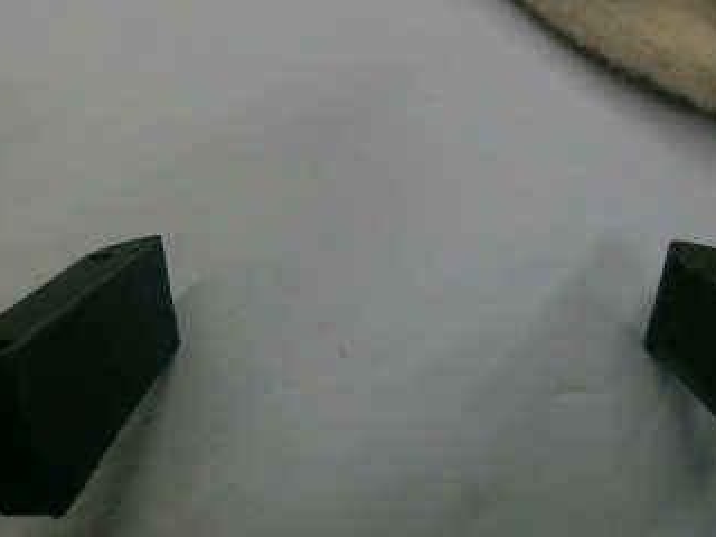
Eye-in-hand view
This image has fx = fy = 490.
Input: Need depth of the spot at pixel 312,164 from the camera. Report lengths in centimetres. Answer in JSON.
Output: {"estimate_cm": 11.5}
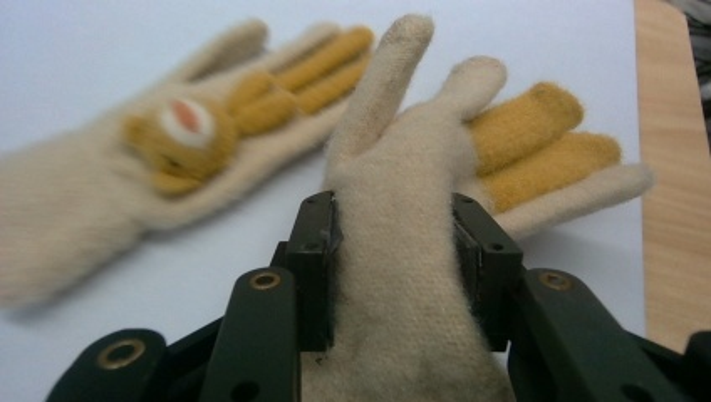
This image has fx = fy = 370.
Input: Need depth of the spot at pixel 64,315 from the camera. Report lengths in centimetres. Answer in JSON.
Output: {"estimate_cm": 13.6}
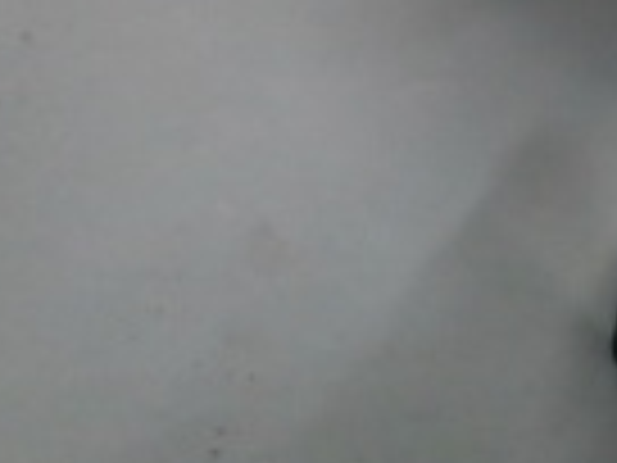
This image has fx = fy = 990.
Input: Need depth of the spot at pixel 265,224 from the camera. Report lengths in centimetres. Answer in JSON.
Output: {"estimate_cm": 10.4}
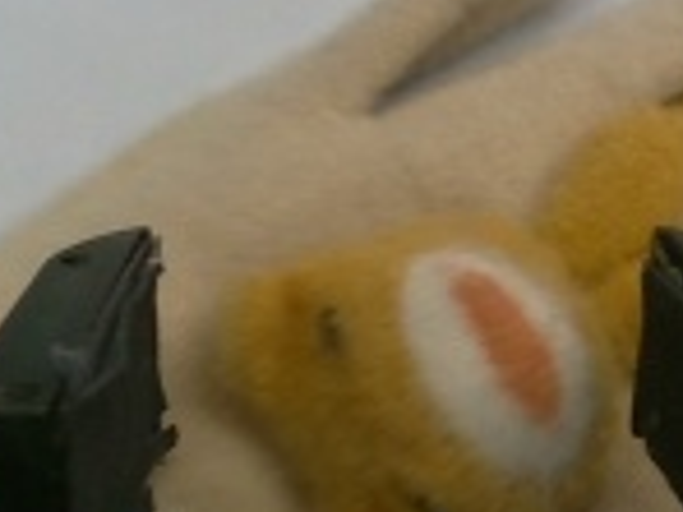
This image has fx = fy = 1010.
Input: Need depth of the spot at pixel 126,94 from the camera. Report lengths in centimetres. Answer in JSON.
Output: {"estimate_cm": 15.9}
